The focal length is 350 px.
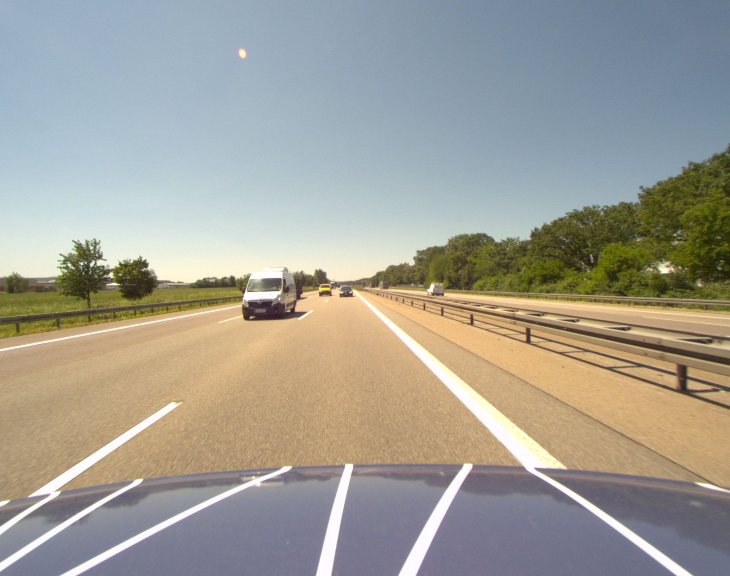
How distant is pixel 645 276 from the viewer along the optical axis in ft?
102

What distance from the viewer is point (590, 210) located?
5837 centimetres

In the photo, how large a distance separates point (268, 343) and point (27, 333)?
12964mm

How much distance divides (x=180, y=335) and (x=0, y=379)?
6.02 m

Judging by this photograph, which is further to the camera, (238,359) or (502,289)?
(502,289)

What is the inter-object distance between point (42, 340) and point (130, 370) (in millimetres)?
8382

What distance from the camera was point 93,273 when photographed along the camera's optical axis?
24.9m

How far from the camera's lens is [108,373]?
7.01m

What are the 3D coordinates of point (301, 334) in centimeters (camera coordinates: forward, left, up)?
(1210, 229, -160)

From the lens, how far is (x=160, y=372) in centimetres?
700

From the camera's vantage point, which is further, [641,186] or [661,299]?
[641,186]

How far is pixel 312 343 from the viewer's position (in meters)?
10.0

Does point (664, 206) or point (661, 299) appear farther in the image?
point (664, 206)

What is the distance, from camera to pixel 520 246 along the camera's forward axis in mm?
78895

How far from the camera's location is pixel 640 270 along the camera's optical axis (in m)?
34.7

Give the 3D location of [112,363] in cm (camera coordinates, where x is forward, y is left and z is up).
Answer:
(805, 605, -180)

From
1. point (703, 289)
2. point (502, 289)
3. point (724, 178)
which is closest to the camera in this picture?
point (703, 289)

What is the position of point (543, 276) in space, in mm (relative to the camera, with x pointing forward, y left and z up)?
(48121, -23508, 1523)

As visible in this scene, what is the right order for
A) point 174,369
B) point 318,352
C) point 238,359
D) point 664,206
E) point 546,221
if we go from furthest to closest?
point 546,221 → point 664,206 → point 318,352 → point 238,359 → point 174,369

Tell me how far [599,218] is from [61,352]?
63.3 meters

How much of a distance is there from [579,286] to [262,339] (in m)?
41.1

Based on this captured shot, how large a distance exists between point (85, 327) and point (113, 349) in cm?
908

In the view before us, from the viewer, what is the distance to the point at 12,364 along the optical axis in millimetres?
8197
